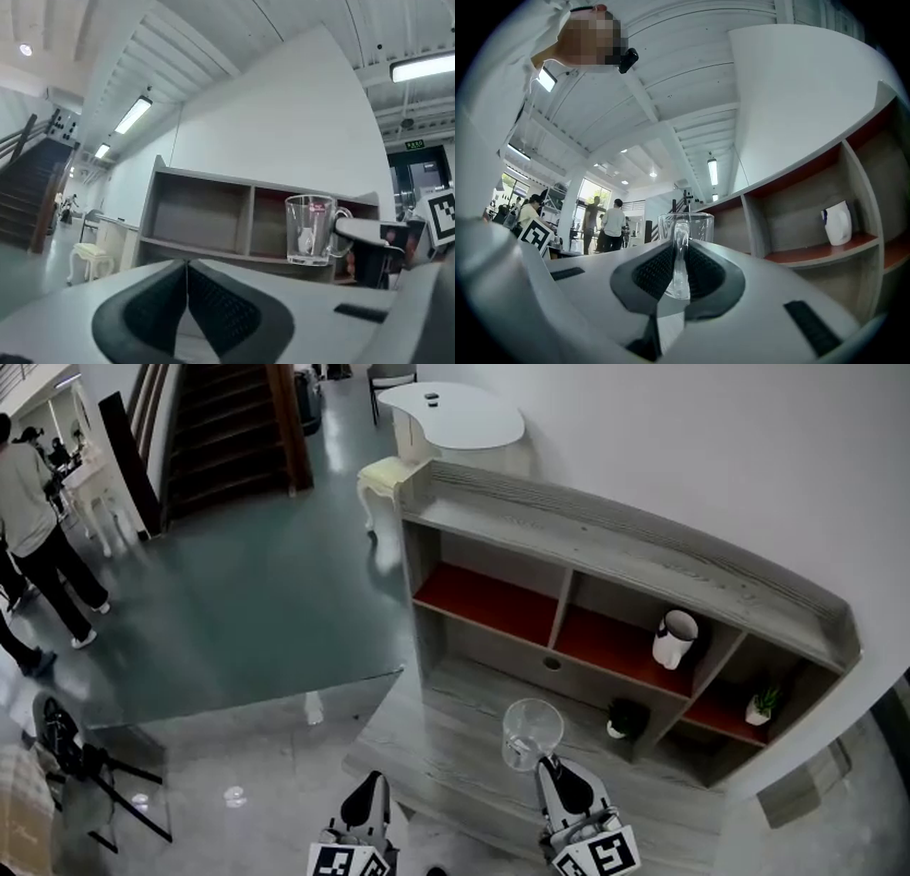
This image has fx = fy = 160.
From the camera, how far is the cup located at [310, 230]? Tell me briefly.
Looks like 24.3 centimeters.

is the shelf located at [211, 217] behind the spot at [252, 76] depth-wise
No.

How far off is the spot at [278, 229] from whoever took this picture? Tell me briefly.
I'd estimate 61.3 centimeters.

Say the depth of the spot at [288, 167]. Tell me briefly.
I'd estimate 105.5 centimeters.

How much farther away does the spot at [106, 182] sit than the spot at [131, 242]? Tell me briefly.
I'd say 264.1 centimeters.

